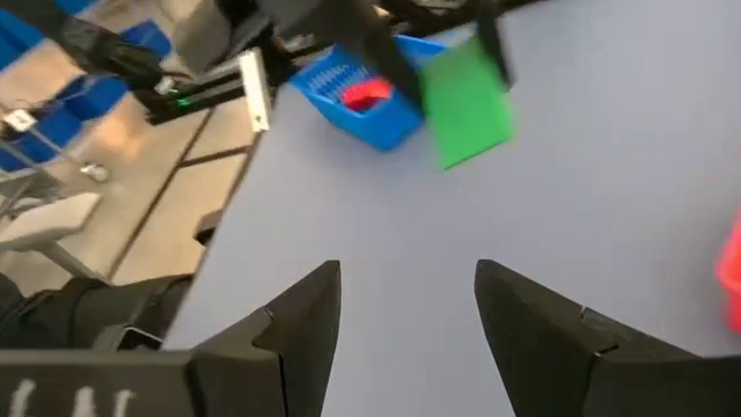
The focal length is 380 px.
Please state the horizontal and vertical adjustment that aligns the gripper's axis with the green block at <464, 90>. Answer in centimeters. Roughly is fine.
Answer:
The gripper should go 3 cm right and 5 cm up.
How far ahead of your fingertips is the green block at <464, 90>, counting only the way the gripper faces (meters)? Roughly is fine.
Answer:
Estimated 0.06 m.
